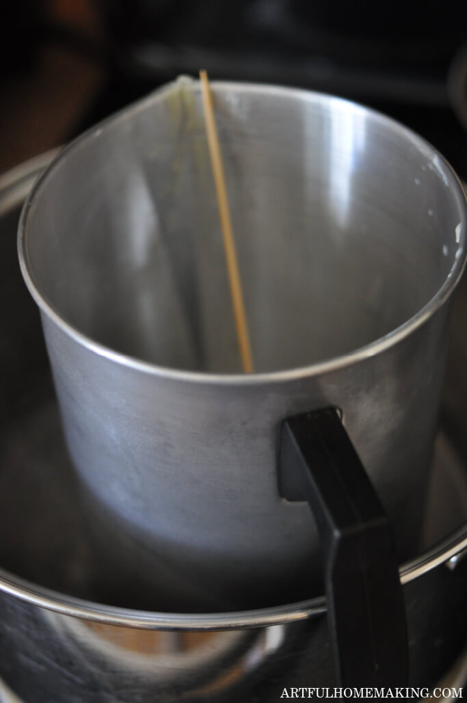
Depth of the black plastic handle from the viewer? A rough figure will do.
32cm
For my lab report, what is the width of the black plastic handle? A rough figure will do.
2cm
